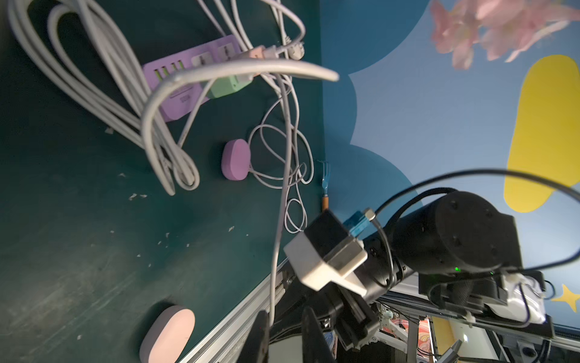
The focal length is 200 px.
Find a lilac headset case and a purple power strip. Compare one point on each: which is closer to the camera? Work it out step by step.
Lilac headset case: pixel (236, 150), depth ≈ 30.0 cm
Purple power strip: pixel (214, 52), depth ≈ 25.0 cm
Depths: 25.0 < 30.0
Closer to the camera: purple power strip
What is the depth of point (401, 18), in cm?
57.9
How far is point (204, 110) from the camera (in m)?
0.28
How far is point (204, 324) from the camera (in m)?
0.29
